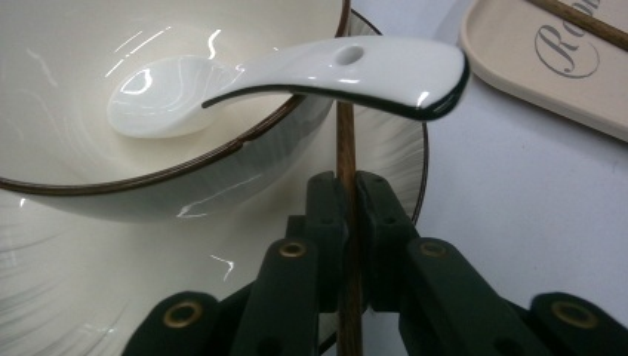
Comparing the surface at (x=489, y=171) and the chopstick at (x=345, y=156), the more distant object is the surface at (x=489, y=171).
Along the camera's viewing axis, the surface at (x=128, y=270) is 12.1 cm out.
distance from the chopstick at (x=345, y=156) to the spoon at (x=296, y=73) is roughly 4.5 cm
The Euclidean distance from the surface at (x=424, y=239) to the surface at (x=43, y=301) measures 13.3 cm.
